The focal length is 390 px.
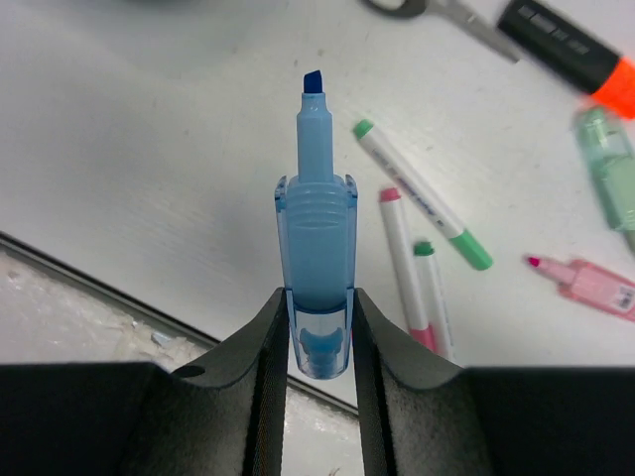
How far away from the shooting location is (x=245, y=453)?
0.063 m

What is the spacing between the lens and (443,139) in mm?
243

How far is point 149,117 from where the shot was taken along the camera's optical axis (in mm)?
229

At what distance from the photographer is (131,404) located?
0.110 feet

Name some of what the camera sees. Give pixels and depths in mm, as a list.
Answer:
- light-blue pen (319, 238): 118 mm

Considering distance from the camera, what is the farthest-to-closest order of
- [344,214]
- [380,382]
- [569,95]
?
[569,95] → [344,214] → [380,382]

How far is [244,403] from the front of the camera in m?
0.062

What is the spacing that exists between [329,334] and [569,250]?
0.208 meters

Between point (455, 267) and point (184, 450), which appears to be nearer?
point (184, 450)

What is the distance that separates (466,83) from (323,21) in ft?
0.310

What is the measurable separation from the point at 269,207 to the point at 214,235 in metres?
0.038

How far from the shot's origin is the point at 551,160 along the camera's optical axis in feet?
0.821

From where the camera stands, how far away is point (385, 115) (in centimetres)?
23.9

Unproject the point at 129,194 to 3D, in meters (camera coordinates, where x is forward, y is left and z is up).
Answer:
(0.234, 0.118, 0.030)

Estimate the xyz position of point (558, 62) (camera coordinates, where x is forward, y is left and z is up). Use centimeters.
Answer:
(23.1, -14.0, 10.9)

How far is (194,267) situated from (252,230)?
43 millimetres

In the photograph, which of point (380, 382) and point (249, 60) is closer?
point (380, 382)

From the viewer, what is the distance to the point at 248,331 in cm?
10.2
